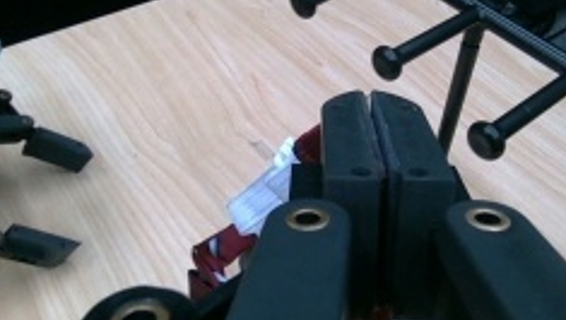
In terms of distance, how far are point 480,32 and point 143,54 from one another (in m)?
0.344

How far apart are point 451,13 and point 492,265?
50.6 centimetres

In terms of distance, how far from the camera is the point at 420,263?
0.082 meters

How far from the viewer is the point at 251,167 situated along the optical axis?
0.386m

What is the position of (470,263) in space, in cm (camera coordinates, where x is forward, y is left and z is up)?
(6.3, -2.3, -1.3)

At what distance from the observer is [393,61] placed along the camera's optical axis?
17.1 cm

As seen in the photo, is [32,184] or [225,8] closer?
[32,184]

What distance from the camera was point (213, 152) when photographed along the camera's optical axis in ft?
1.298

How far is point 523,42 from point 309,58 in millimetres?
299

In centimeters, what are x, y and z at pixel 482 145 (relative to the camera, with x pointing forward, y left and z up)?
(15.1, -5.9, 0.4)

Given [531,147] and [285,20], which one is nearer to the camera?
[531,147]

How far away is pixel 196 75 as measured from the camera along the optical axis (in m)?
0.452

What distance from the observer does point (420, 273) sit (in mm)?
82

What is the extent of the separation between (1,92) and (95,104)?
0.084m

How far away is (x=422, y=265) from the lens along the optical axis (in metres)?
0.082

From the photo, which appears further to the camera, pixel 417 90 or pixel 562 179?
pixel 417 90

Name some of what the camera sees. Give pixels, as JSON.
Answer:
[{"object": "bow tie", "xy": [220, 253]}]

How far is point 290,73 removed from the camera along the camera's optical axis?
1.488ft
